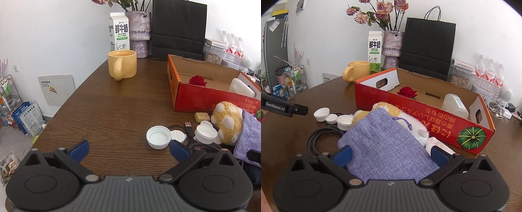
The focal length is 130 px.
<question>Give me the range from the camera to pixel x=200, y=121. Answer in centimetres.</question>
<answer>23.4 cm</answer>
<question>Give me the range from the camera to the yellow-and-white plush paw at x=226, y=122. Answer in centimetres.</question>
<answer>16.4 cm</answer>
<question>Give me the range from the camera to the red cardboard box at x=198, y=96. Answer in centimetres.</question>
<answer>23.3 cm</answer>
<question>Give me the range from the camera to the small yellow block at x=201, y=117. Answer in centimetres.</question>
<answer>23.6 cm</answer>
<question>Give me the range from the camera to pixel x=184, y=170. Answer in centimetres.</question>
<answer>6.2 cm</answer>
